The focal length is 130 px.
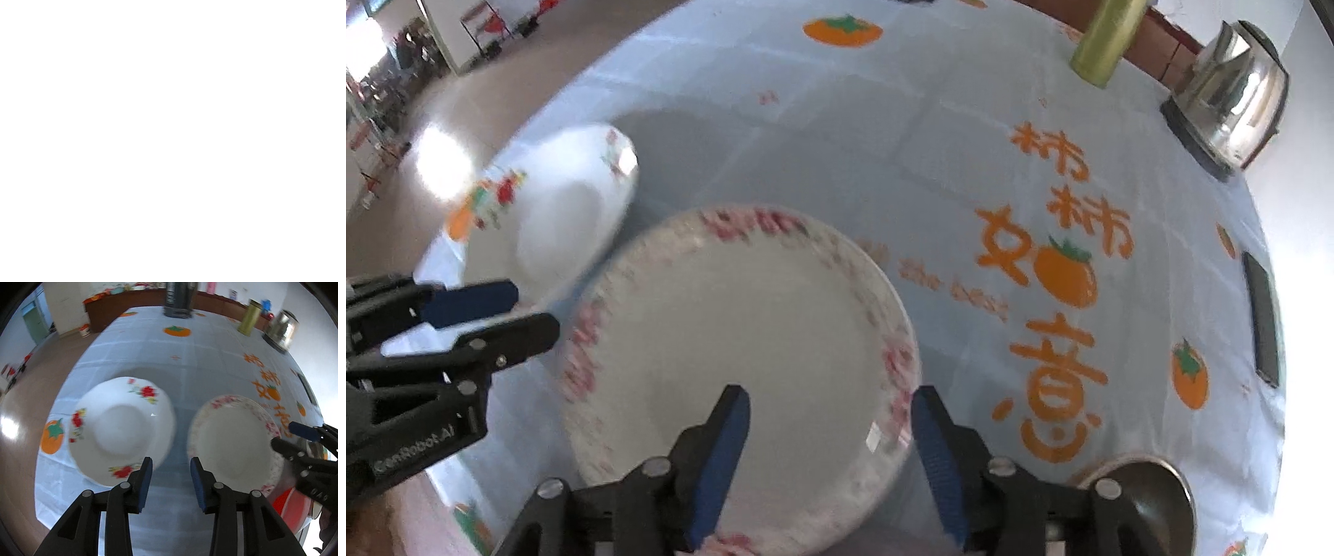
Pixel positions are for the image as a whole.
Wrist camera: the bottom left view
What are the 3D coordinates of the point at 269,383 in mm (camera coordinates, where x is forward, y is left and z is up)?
(271, -277, 122)

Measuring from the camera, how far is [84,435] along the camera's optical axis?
0.18 meters

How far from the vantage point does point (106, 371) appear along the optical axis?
0.833 feet

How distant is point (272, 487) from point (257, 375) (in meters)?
0.29

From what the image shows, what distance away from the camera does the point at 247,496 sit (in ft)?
0.21

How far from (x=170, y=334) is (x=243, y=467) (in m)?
0.39

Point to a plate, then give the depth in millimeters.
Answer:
(232, 441), 192 millimeters

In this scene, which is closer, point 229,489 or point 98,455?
point 229,489

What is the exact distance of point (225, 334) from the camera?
14.09 inches

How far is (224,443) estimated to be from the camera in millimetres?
191

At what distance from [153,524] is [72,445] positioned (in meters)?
0.17

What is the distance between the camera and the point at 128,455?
7.27 inches

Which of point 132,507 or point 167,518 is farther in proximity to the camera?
point 167,518

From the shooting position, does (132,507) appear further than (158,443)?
No

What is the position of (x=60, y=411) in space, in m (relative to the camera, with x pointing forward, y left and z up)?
(0.212, 0.246, 0.037)

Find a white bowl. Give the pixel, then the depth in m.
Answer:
[122, 427], 0.205 m

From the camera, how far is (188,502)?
0.17 meters

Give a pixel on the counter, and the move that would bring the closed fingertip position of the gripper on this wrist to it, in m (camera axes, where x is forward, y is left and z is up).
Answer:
(186,370), offset (0.129, -0.034, 0.157)

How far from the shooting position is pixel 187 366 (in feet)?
0.87

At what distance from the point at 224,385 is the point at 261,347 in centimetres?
37.0
